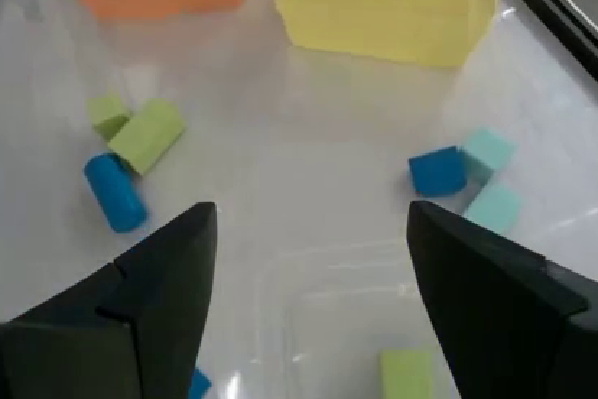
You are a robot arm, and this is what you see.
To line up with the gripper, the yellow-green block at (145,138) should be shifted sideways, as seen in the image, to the right.
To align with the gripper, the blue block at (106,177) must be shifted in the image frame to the right.
